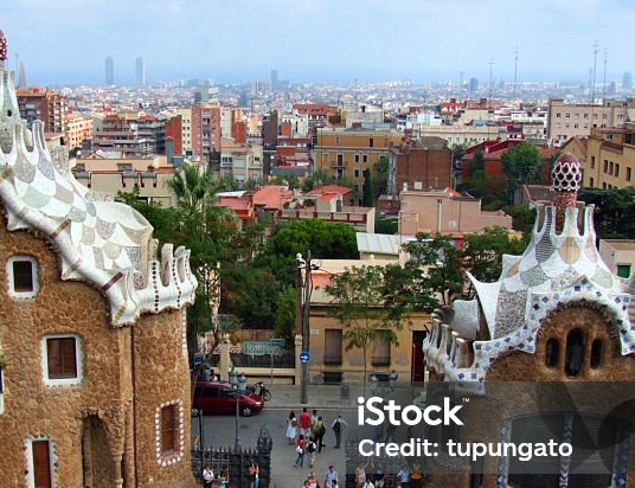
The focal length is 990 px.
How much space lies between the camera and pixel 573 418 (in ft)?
80.2

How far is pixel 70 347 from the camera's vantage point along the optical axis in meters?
24.5

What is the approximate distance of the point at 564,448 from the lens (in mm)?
24620

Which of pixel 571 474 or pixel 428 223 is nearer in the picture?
pixel 571 474

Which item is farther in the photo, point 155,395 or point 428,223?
point 428,223

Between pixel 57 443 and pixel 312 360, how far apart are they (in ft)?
50.3

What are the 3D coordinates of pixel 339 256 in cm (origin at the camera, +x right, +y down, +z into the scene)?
(114, 68, 5380)

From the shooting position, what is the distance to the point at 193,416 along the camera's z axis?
109ft

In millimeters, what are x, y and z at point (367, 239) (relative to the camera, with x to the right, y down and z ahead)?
(2587, -202, 52492)

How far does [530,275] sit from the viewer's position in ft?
81.4

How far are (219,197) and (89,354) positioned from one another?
46.7m

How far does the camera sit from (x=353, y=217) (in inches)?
2516

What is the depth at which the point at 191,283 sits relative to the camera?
2673 cm

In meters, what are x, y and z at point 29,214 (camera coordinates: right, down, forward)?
(-6.85, -0.70, 23.15)

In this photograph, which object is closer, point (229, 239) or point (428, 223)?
point (229, 239)

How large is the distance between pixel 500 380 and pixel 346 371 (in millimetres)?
14105

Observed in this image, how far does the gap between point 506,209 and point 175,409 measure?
5656cm

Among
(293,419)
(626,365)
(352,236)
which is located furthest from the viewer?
(352,236)

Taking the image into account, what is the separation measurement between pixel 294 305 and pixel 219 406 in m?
8.84

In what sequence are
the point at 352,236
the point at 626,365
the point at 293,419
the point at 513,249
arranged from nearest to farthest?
the point at 626,365
the point at 293,419
the point at 513,249
the point at 352,236

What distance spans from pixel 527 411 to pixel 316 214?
41.2 m

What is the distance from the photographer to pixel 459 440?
24902mm

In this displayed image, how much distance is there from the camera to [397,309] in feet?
116
